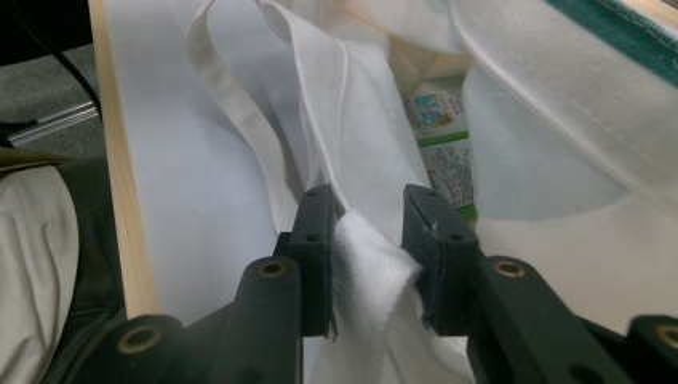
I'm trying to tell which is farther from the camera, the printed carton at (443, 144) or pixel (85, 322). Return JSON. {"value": "pixel (85, 322)"}
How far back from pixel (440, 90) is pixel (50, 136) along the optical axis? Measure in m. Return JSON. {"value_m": 0.948}
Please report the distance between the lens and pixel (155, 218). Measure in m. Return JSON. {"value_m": 0.245}
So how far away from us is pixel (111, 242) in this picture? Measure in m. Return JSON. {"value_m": 0.355}
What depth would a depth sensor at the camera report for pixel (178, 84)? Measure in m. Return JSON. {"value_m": 0.319}
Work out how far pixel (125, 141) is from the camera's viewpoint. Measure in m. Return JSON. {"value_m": 0.290}
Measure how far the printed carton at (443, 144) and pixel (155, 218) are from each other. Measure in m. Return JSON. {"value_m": 0.206}
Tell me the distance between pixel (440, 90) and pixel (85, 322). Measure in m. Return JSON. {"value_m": 0.372}
